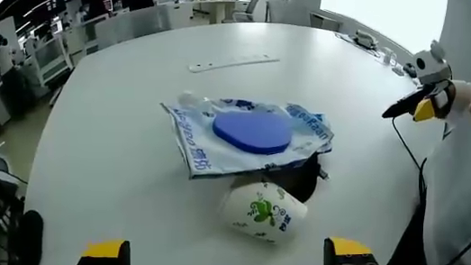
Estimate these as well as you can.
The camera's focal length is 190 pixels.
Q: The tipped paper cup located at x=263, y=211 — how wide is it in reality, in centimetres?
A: roughly 5.9 centimetres
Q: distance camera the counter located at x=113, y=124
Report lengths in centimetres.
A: It's about 33.2 centimetres away.
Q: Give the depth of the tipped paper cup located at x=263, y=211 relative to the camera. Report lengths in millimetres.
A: Somewhere near 179 millimetres.
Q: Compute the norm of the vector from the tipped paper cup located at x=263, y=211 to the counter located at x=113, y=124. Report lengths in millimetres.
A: roughly 328 millimetres
